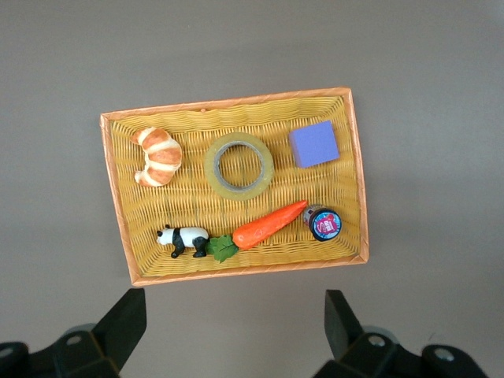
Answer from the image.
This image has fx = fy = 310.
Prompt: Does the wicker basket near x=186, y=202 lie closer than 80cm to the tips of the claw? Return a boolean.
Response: True

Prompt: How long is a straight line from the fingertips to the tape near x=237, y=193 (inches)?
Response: The tape near x=237, y=193 sits 13in from the gripper's fingertips.

